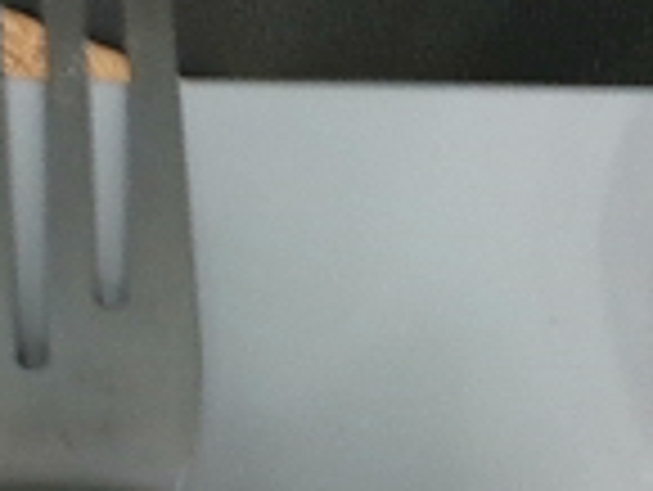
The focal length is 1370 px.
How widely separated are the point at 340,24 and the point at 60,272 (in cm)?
27.7

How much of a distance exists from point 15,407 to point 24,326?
12mm

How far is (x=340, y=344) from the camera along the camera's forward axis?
184 mm

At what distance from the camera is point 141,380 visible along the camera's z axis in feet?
0.567

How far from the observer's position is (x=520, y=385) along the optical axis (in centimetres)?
18.8

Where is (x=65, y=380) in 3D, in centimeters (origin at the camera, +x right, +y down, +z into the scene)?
(-3.3, 1.7, 17.0)

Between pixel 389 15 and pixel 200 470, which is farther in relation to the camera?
pixel 389 15

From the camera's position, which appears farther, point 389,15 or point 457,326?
point 389,15

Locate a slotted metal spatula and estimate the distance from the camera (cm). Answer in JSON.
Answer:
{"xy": [24, 268], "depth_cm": 17.7}

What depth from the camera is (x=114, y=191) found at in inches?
7.23

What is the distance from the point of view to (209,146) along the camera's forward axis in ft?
0.623

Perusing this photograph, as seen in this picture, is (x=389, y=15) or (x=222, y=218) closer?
(x=222, y=218)

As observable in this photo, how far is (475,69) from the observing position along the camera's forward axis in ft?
1.454

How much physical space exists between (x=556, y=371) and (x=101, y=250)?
6.4cm

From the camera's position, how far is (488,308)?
0.191 metres

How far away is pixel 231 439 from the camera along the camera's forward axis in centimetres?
17.7

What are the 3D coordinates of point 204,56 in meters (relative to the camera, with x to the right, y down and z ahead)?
(-0.042, -0.065, 0.473)

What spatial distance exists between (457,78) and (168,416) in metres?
0.293
